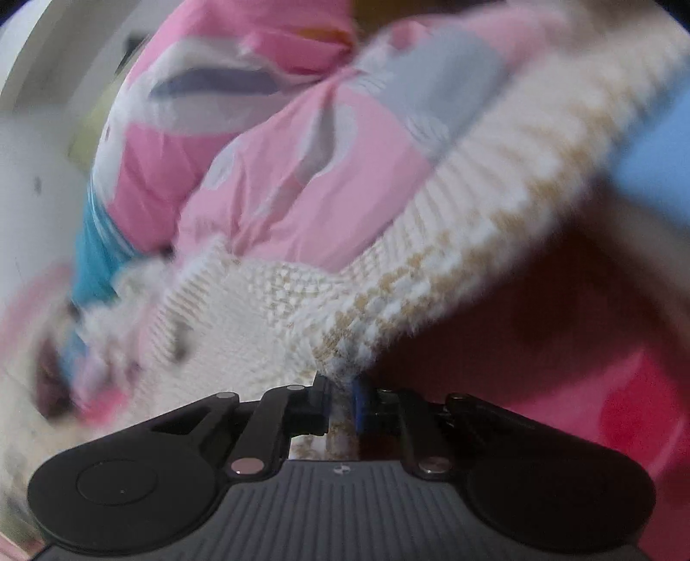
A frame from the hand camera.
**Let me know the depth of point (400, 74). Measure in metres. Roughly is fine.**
0.27

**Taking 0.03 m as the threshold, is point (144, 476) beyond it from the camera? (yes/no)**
yes

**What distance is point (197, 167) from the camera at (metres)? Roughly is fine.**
0.47

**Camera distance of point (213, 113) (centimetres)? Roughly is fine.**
41

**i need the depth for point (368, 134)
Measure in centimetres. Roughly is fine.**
28

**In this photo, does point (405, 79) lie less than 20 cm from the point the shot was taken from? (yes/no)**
no

